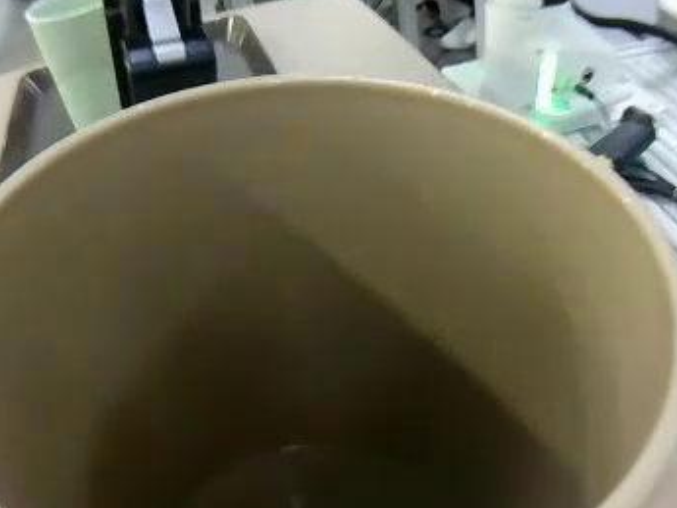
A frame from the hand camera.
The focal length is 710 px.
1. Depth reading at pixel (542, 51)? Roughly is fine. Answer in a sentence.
Seen from the camera, pixel (542, 51) lies at a depth of 0.86m.
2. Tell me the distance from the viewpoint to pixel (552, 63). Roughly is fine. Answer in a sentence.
The depth of pixel (552, 63) is 0.86m.
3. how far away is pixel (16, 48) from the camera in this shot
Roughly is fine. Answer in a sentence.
Pixel (16, 48) appears at a camera distance of 3.85m.
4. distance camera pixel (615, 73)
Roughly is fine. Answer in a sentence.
The camera sees pixel (615, 73) at a depth of 0.91m.
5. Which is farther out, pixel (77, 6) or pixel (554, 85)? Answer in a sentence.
Looking at pixel (77, 6) and pixel (554, 85), the one further back is pixel (554, 85).
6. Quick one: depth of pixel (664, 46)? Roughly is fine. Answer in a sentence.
The z-distance from the camera to pixel (664, 46) is 1.07m.
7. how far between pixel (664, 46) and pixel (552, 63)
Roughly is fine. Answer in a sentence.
A straight line from pixel (664, 46) to pixel (552, 63) would be 0.37m long.
